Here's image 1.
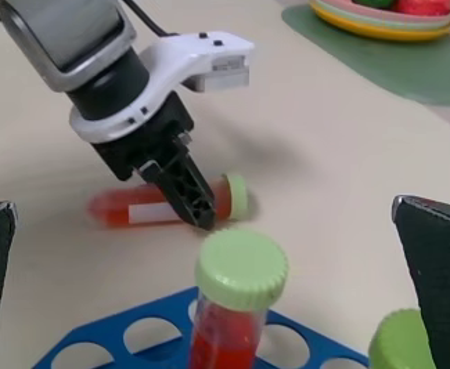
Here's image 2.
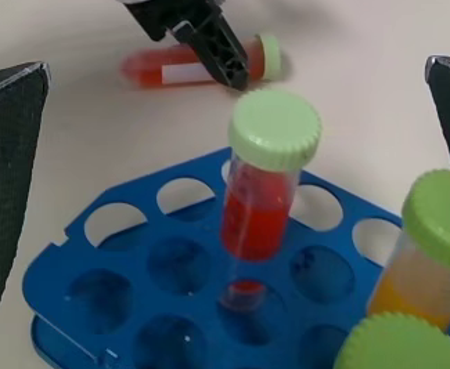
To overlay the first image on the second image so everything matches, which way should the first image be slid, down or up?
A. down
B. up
B

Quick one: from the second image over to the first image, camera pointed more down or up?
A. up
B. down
A

